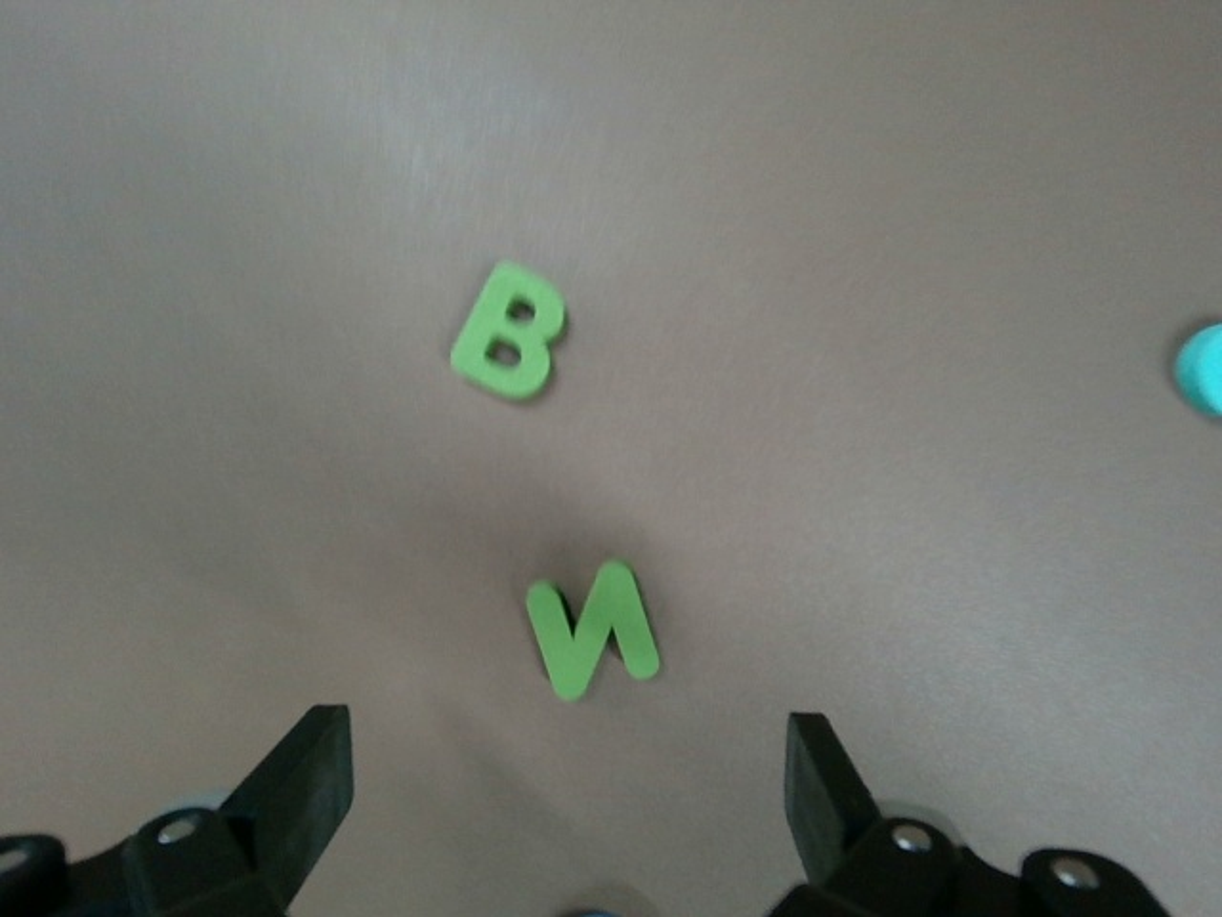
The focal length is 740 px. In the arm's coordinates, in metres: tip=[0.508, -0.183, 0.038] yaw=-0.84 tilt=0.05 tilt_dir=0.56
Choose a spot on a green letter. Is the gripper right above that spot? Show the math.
Green letter: at (594, 635)
Spot straight below the gripper: (577, 694)
Offset right in the picture ≈ 0.005 m
Offset up in the picture ≈ 0.016 m
Picture right, in the arm's axes = (cos(yaw), sin(yaw)) = (cos(-0.84), sin(-0.84)) = (0.667, -0.745)
Picture up, in the arm's axes = (-sin(yaw), cos(yaw)) = (0.745, 0.667)
Move = offset right × picture right + offset up × picture up = 0.005 × (0.667, -0.745) + 0.016 × (0.745, 0.667) = (0.015, 0.007) m
Goal = tip + move = (0.508, -0.183) + (0.015, 0.007) = (0.523, -0.176) m
Distance to move = √(0.015² + 0.007²) = 0.017 m
Lined up (within 0.02 m)? 0.017 < 0.02, so yes
